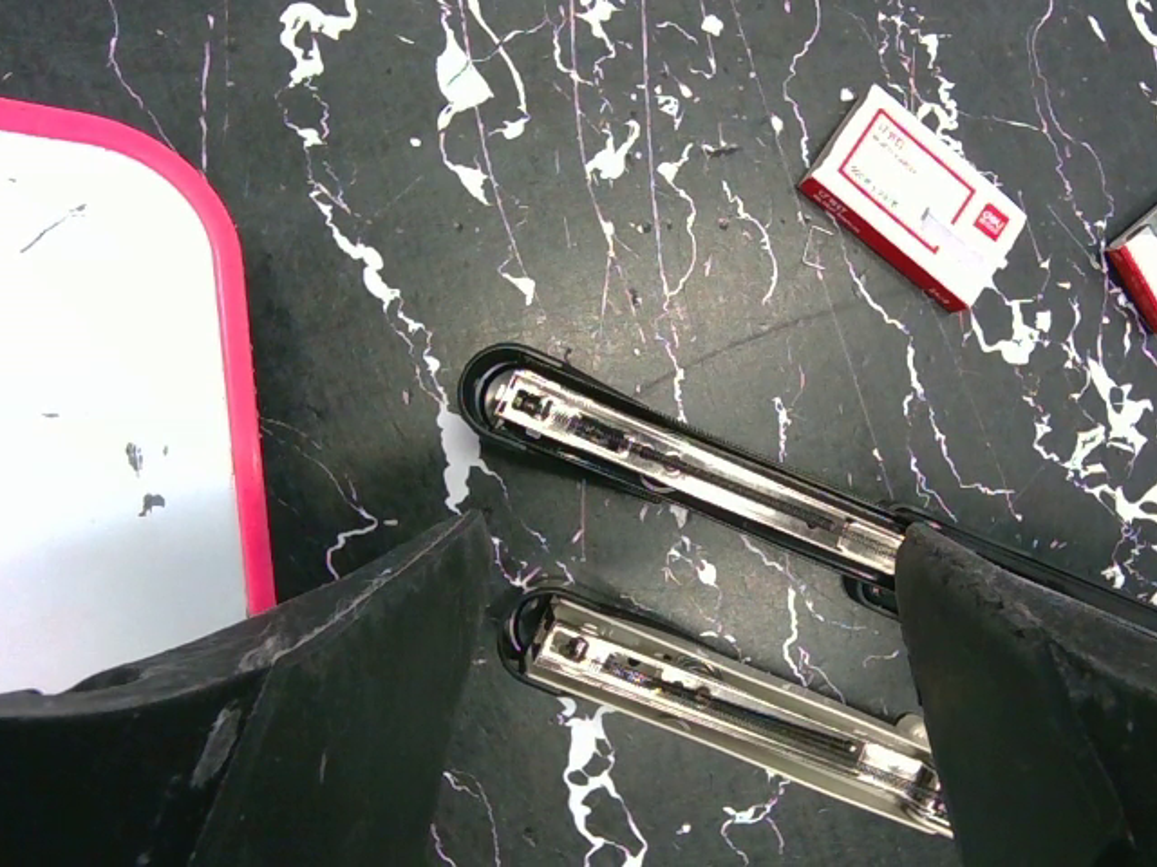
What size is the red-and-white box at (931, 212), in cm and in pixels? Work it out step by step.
Physical span ≈ 7.0 cm
Opposite edges: (835, 135), (999, 268)
Apparent span = √((999 - 835)² + (268 - 135)²) = 211 px
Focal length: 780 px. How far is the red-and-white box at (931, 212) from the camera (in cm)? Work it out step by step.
Distance from the camera = focal length × physical span / apparent span = 780 × 7.0 / 211 = 25.9 cm
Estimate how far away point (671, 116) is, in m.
0.24
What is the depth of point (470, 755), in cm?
23.3
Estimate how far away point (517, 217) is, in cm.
23.3
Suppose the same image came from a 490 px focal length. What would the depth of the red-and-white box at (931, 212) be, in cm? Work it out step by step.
Distance from the camera = focal length × physical span / apparent span = 490 × 7.0 / 211 = 16.3 cm
